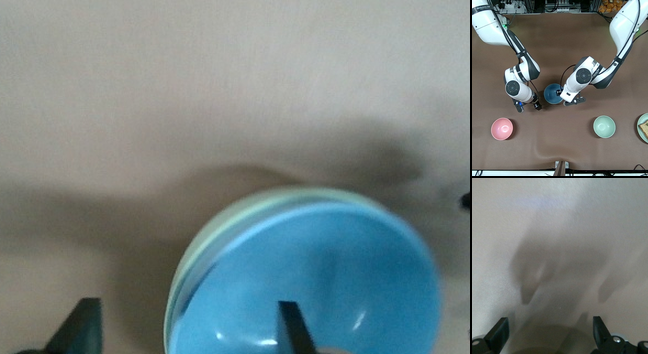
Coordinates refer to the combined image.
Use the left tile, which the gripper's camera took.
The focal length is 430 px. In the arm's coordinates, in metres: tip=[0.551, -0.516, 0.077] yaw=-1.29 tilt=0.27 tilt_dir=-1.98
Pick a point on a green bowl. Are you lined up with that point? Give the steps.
Green bowl: at (191, 261)
Where the gripper would land: (185, 323)
Gap right in the image ≈ 0.005 m
Gap up in the image ≈ 0.020 m
Image right, in the arm's axes = (cos(yaw), sin(yaw)) = (cos(-1.29), sin(-1.29)) = (0.277, -0.961)
Image up, in the arm's axes = (-sin(yaw), cos(yaw)) = (0.961, 0.277)
Move = gap right × image right + gap up × image up = 0.005 × (0.277, -0.961) + 0.020 × (0.961, 0.277) = (0.021, 0.001) m
New position = tip + move = (0.551, -0.516) + (0.021, 0.001) = (0.572, -0.515) m
Length of the move = √(0.021² + 0.001²) = 0.021 m
Lined up (within 0.02 m)? 0.021 ≥ 0.02, so no
